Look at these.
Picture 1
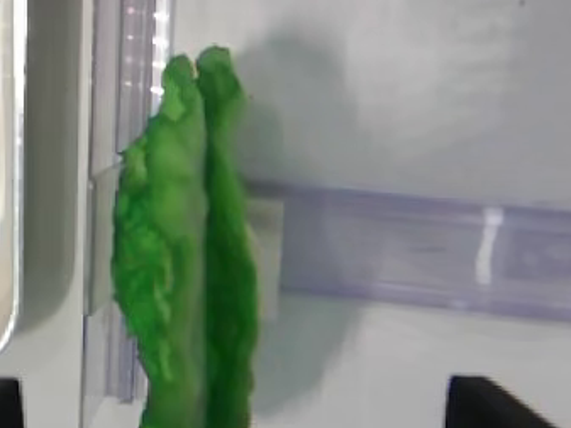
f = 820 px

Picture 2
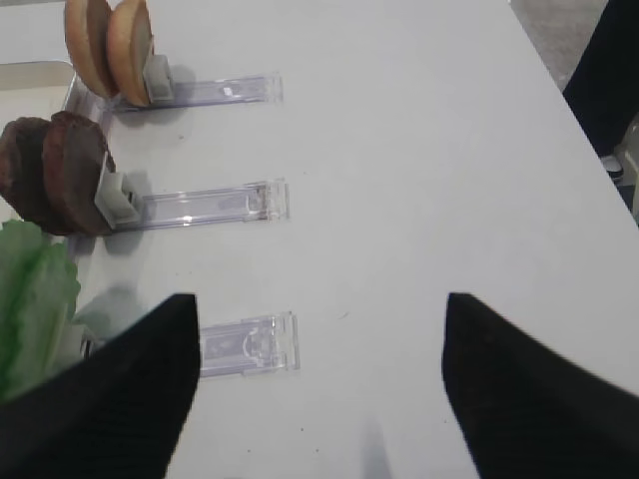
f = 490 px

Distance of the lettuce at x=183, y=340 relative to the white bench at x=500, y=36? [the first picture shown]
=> 0.140 m.
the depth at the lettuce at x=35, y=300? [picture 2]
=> 0.258 m.
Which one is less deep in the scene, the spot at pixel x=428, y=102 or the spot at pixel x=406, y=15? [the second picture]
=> The spot at pixel x=428, y=102.
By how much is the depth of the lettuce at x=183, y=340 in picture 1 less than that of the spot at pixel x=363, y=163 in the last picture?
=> 0.297 m.
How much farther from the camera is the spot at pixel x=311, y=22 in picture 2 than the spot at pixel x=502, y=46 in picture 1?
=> 0.335 m.
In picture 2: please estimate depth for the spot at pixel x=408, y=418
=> 0.301 m.
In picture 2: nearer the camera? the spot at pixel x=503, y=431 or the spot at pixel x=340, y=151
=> The spot at pixel x=503, y=431.
